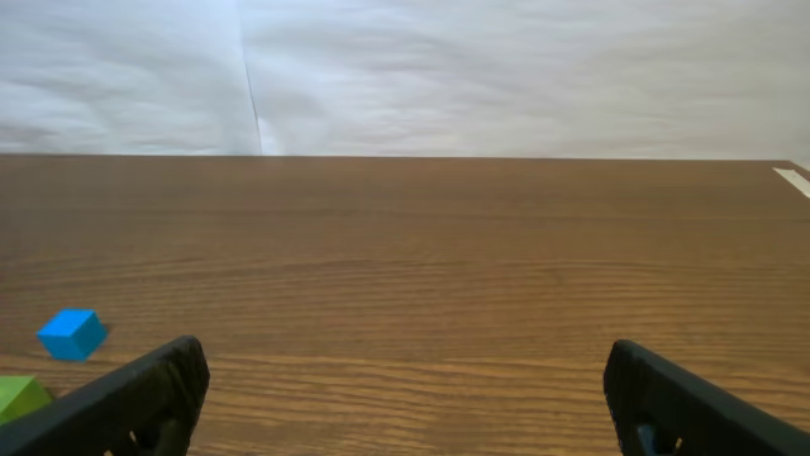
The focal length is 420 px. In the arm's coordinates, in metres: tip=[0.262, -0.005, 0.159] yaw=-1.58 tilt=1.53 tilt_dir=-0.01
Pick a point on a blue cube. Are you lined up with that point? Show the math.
Blue cube: at (70, 333)
Going straight down, the gripper lands: below the image
Error right in the image ≈ -0.246 m
Error up in the image ≈ 0.146 m
Image right, in the arm's axes = (cos(yaw), sin(yaw)) = (cos(-1.58), sin(-1.58)) = (-0.009, -1.000)
Image up, in the arm's axes = (-sin(yaw), cos(yaw)) = (1.000, -0.009)
Move = error right × image right + error up × image up = -0.246 × (-0.009, -1.000) + 0.146 × (1.000, -0.009) = (0.148, 0.245) m
New position = tip + move = (0.262, -0.005) + (0.148, 0.245) = (0.410, 0.240) m
Length of the move = √(0.148² + 0.245²) = 0.286 m
Lined up (within 0.02 m)? 0.286 ≥ 0.02, so no
